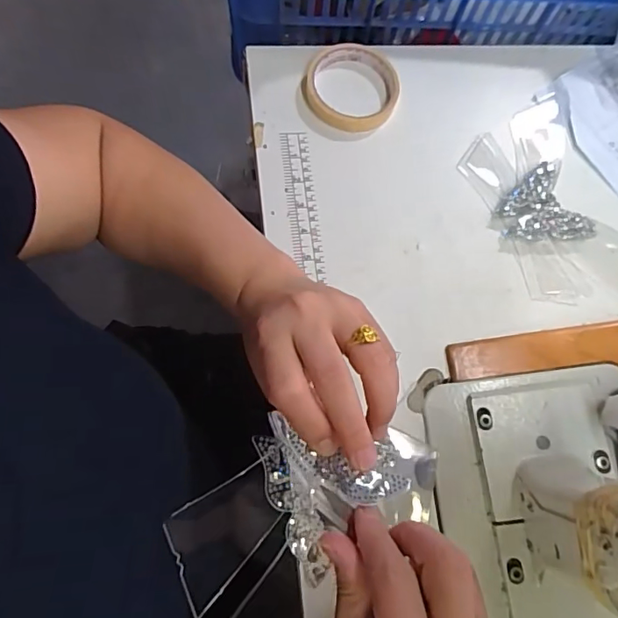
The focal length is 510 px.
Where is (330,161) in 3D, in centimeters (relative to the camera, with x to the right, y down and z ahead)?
(2.0, -13.8, 48.4)

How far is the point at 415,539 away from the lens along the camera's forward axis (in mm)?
237

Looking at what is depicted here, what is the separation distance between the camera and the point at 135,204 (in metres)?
0.35

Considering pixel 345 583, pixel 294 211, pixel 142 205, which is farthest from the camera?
pixel 294 211

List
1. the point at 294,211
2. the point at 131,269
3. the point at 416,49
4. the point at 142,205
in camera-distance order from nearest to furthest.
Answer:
the point at 142,205 → the point at 294,211 → the point at 416,49 → the point at 131,269

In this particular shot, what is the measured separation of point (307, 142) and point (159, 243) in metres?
0.20

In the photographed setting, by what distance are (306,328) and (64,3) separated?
159.0cm

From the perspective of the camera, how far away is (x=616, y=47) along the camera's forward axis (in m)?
0.55

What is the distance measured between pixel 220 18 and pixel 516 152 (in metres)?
1.16

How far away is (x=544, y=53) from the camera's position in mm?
551

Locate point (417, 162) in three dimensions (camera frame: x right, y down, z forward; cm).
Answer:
(10.4, -13.9, 48.9)

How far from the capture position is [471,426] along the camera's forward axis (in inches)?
16.39

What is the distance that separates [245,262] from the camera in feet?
1.07

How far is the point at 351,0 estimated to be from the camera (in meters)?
0.54

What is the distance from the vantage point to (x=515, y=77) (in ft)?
1.74

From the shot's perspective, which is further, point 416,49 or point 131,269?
point 131,269

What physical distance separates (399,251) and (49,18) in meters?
1.42

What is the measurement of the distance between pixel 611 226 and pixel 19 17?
61.63 inches

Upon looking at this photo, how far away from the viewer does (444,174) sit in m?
0.49

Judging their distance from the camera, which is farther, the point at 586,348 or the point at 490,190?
the point at 490,190

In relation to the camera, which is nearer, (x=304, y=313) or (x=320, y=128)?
(x=304, y=313)

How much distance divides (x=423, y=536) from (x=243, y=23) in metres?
0.52

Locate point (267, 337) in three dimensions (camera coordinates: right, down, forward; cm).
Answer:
(-2.0, 1.4, 25.6)
